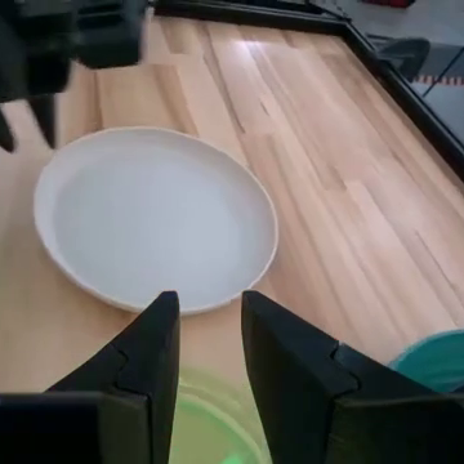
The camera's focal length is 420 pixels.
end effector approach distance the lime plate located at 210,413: 9.8 cm
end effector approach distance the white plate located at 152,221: 22.1 cm
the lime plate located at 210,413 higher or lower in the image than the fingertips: lower
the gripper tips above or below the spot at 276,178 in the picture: below
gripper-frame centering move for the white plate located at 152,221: left by 2.9 cm, down by 5.2 cm
